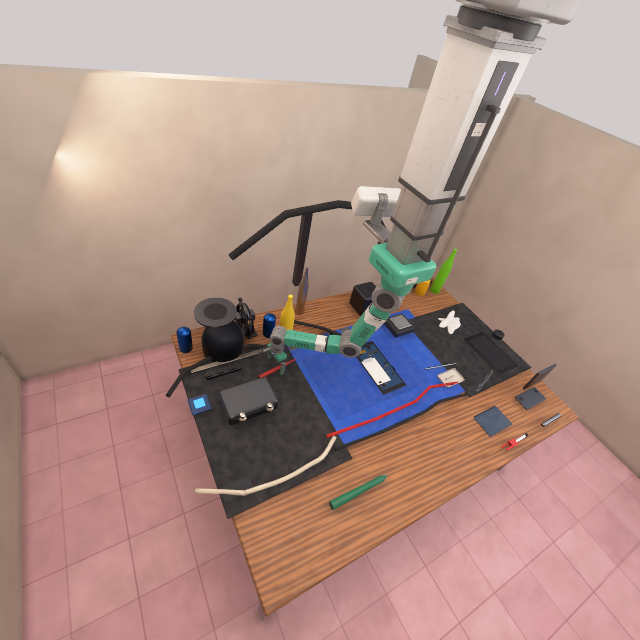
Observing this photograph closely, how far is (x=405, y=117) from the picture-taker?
8.003ft

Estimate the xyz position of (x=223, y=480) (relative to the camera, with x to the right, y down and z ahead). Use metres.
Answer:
(-0.394, 0.656, 1.482)

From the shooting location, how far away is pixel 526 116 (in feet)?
9.100

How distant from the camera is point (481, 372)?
2143 mm

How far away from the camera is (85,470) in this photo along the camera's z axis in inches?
83.12

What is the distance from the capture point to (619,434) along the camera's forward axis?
2732 mm

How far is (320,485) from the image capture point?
154.4cm

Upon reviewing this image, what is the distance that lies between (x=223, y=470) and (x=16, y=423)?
5.092 feet

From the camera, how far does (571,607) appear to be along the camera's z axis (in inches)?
79.96

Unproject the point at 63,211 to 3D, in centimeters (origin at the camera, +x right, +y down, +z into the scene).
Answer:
(-130.7, -55.3, 184.8)

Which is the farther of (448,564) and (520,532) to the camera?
(520,532)

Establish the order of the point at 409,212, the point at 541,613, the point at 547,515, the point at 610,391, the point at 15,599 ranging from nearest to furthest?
the point at 409,212 → the point at 15,599 → the point at 541,613 → the point at 547,515 → the point at 610,391

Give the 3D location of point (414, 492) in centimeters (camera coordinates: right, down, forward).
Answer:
(41.4, 75.6, 159.0)

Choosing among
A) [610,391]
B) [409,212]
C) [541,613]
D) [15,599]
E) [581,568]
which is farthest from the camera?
[610,391]

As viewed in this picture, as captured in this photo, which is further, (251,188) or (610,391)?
(610,391)

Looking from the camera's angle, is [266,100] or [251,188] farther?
[251,188]

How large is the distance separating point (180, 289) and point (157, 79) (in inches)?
49.85

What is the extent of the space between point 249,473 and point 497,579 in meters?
1.647

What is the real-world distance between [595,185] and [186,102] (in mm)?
2649

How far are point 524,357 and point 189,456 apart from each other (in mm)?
2888

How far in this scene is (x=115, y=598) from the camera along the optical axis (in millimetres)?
1742

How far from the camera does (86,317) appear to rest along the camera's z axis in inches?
91.79

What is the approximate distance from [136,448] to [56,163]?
5.335ft
